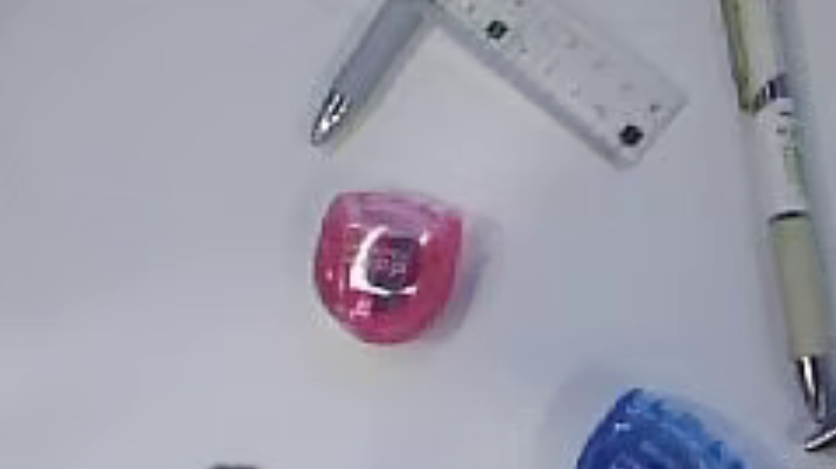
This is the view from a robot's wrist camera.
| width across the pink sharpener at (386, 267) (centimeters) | 3.9 |
